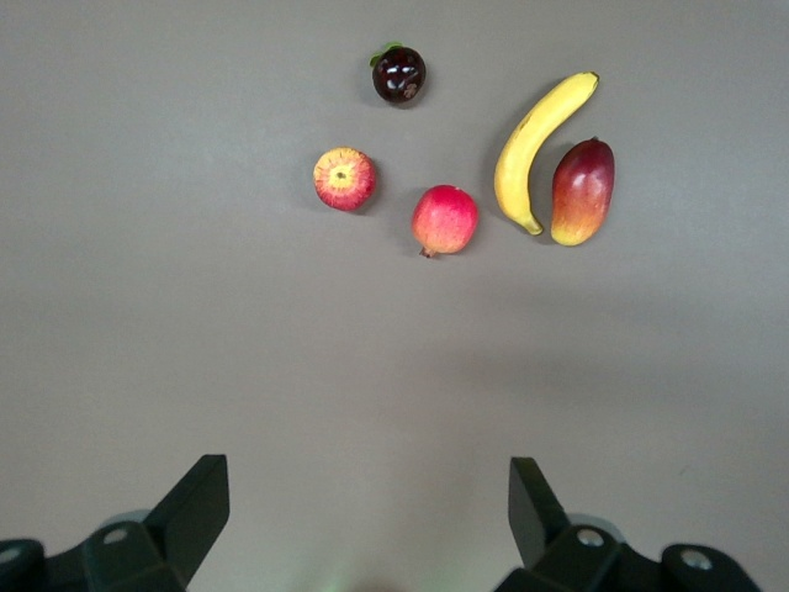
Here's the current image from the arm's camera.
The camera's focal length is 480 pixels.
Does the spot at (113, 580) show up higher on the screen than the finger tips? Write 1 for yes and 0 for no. 0.
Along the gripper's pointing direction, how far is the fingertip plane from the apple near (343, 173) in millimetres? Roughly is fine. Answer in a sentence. For the fingertips to be even with the apple near (343, 173), the arm must advance 387 millimeters.
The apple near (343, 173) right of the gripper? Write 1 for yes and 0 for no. 0
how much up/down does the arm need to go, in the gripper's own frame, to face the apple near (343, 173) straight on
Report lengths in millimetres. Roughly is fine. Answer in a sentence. For the arm to point straight at the apple near (343, 173), its up/down shift in the gripper's own frame is 172 millimeters up.
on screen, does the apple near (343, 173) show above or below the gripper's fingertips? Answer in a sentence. In the camera image, the apple near (343, 173) is above the gripper's fingertips.
